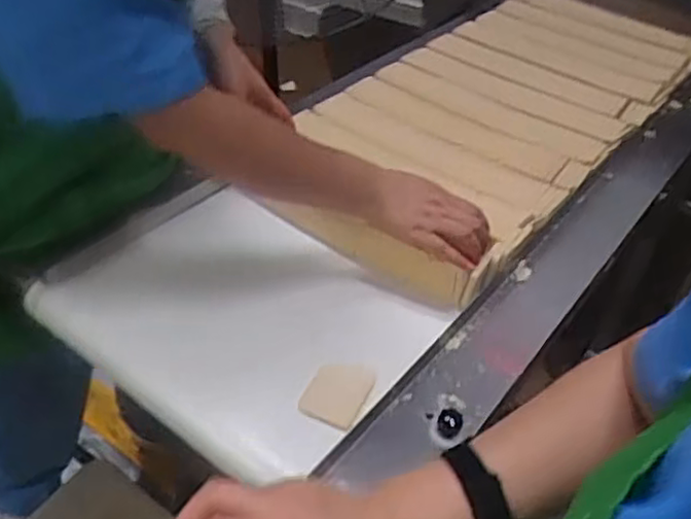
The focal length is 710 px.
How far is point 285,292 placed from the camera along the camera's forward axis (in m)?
0.793

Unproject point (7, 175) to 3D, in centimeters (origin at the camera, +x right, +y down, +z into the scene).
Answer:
(-35.2, -8.7, 72.9)

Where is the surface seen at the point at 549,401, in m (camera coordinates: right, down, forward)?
(0.141, 0.098, 0.490)

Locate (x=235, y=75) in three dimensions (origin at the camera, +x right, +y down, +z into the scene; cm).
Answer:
(-14.5, -24.3, 92.8)

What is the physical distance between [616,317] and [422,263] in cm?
77.0

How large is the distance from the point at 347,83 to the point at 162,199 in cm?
39.7

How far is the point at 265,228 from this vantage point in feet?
2.999

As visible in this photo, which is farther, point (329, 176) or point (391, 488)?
point (329, 176)

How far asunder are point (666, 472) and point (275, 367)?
1.604 ft

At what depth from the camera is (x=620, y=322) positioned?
4.736 ft

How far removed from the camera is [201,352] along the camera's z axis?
717mm

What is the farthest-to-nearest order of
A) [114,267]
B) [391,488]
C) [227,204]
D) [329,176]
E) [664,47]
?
[664,47] → [227,204] → [114,267] → [329,176] → [391,488]

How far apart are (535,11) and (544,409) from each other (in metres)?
1.191

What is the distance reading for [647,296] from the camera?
144.1cm

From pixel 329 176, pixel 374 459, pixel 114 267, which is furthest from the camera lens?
pixel 114 267

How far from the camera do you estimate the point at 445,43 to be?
122.6cm

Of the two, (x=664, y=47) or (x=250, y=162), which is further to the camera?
(x=664, y=47)

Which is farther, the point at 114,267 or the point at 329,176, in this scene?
the point at 114,267

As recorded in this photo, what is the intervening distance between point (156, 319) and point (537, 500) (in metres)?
0.443

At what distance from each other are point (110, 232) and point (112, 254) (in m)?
0.051

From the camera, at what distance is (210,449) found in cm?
65.6

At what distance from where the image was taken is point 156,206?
2.800 feet

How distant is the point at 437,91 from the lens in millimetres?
1108
